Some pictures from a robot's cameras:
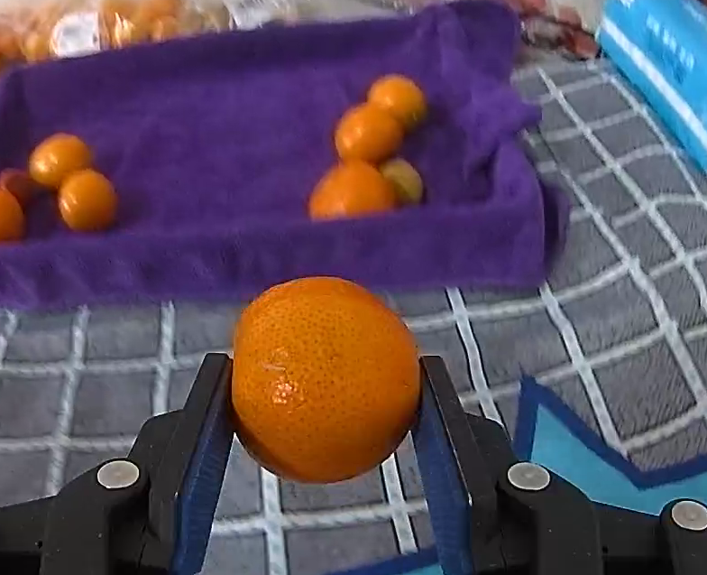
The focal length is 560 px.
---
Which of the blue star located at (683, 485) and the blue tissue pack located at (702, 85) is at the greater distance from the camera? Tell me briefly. The blue tissue pack, it's more distant.
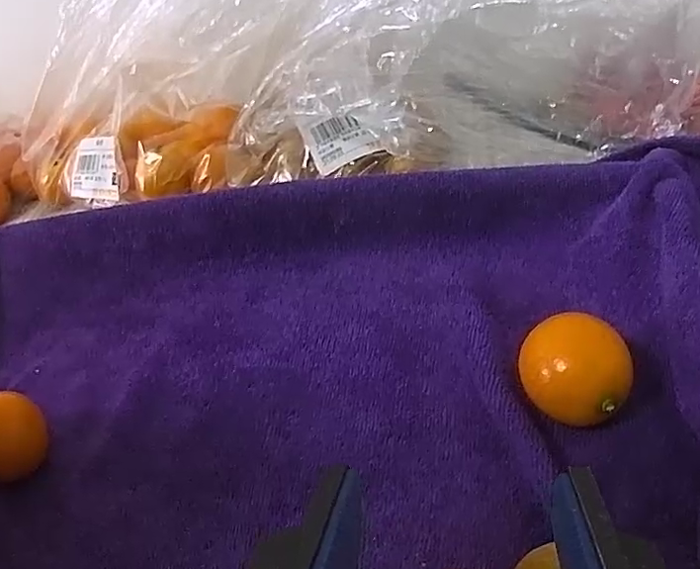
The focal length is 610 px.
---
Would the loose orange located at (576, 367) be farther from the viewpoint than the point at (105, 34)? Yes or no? No
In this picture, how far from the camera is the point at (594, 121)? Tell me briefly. I'd say 25.6 cm.
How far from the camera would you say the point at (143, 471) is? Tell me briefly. 18.8 cm, roughly.
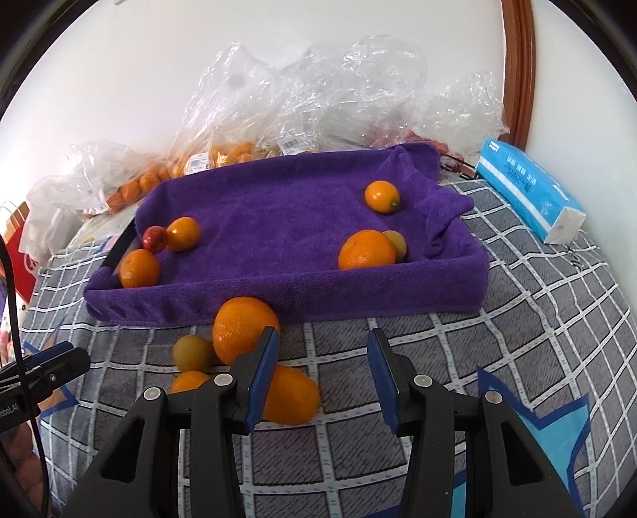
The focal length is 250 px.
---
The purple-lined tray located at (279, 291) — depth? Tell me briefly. Roughly 13.8 cm.
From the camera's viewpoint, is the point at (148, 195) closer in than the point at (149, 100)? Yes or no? Yes
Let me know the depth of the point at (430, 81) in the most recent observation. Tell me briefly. The depth is 33.7 cm.
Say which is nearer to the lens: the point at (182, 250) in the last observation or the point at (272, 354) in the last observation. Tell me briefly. The point at (272, 354) in the last observation is in front.
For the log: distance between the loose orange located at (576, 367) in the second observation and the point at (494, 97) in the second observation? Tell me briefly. Best guess: 14.7 cm.
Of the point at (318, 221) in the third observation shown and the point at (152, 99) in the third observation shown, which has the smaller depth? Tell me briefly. It's the point at (318, 221) in the third observation shown.
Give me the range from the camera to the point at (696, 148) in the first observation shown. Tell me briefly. Estimated at 27.8 cm.
